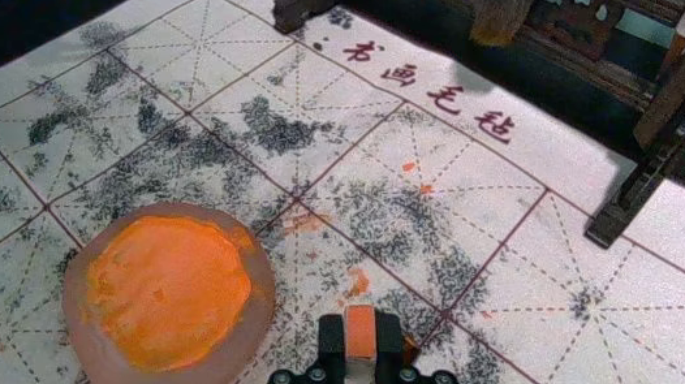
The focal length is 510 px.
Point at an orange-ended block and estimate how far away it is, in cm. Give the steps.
Pixel: (361, 346)
Endpoints: (360, 305), (360, 358)
Apparent size = 358 - 305 = 53 px
Physical size: about 1.5 cm
Depth = focal length * physical size / apparent size = 510 * 1.5 / 53 = 14.4 cm
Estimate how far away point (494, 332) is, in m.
0.235
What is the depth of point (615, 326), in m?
0.236
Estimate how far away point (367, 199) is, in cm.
28.3
